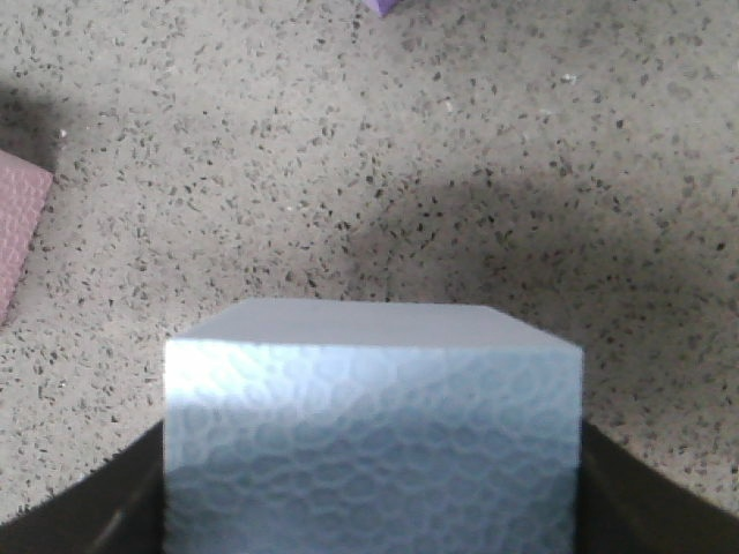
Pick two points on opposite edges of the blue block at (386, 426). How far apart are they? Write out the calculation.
Real size ≈ 6.1 cm
Edge pixels: (165, 426), (579, 426)
Apparent size = 579 − 165 = 414 px
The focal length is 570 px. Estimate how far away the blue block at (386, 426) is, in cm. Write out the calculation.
Distance = focal length × real size ÷ apparent size = 570 × 6.1 ÷ 414 = 8.4 cm
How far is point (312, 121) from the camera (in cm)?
17.8
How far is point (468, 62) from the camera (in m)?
0.172
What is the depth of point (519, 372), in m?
0.086
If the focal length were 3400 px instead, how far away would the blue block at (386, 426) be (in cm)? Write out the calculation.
Distance = focal length × real size ÷ apparent size = 3400 × 6.1 ÷ 414 = 50.1 cm
